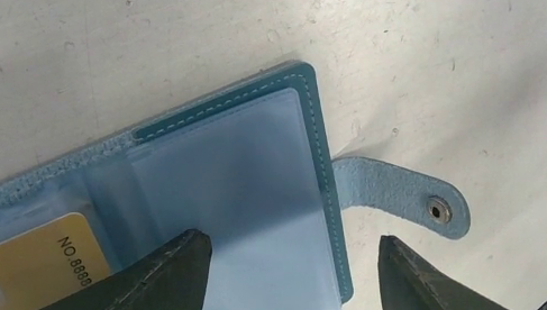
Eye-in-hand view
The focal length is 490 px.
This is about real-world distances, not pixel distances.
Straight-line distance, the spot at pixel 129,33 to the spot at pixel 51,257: 0.059 m.
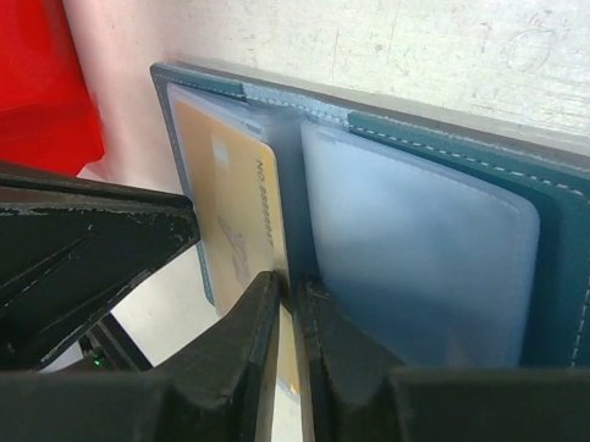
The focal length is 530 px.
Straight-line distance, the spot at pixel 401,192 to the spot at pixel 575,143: 0.036 m.
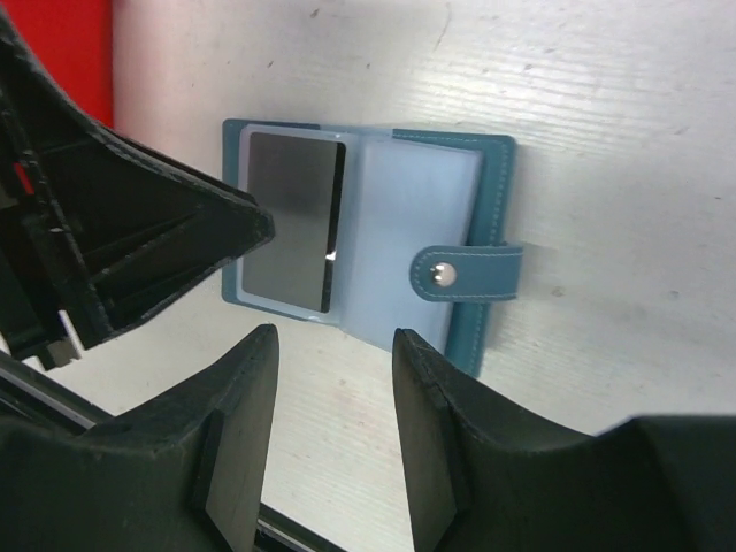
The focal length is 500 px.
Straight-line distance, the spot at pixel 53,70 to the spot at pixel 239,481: 0.260 m.
